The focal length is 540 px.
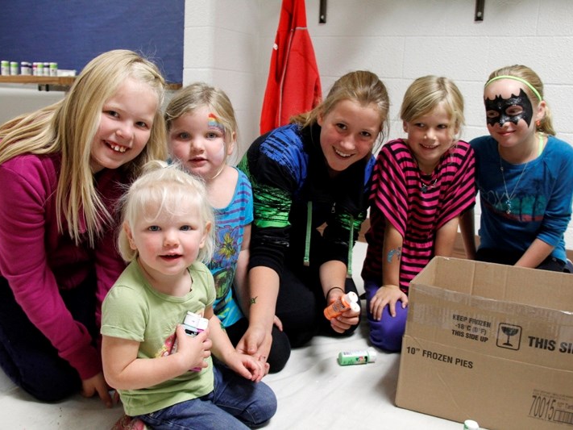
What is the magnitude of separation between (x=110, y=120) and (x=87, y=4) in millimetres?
2343

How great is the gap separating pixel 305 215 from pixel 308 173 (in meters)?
0.16

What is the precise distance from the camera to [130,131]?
118 cm

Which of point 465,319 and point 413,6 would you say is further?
point 413,6

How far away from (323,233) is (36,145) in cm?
88

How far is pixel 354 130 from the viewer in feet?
4.63

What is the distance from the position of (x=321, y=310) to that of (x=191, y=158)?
601 millimetres

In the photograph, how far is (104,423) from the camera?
3.85 ft

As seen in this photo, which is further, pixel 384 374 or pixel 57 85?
pixel 57 85

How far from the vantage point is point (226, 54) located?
9.08ft

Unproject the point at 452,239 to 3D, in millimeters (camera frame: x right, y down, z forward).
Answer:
(490, 71, 1596)

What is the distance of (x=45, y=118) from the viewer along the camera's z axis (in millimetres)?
1217

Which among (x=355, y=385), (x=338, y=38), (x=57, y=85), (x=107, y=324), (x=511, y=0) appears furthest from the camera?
(x=57, y=85)

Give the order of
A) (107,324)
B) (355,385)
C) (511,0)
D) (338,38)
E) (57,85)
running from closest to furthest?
(107,324) → (355,385) → (511,0) → (338,38) → (57,85)

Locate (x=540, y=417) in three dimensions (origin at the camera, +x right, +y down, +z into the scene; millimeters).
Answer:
(536, 427, 1144)

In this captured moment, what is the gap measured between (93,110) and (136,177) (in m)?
0.20

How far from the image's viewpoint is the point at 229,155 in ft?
4.73

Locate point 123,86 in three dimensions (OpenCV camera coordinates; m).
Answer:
(-0.35, -0.28, 1.16)

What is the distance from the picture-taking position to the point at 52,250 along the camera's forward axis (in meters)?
1.26

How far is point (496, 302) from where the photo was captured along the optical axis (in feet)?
3.67

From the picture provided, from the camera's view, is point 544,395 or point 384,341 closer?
point 544,395

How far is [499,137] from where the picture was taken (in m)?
1.59

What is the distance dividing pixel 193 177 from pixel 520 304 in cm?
72
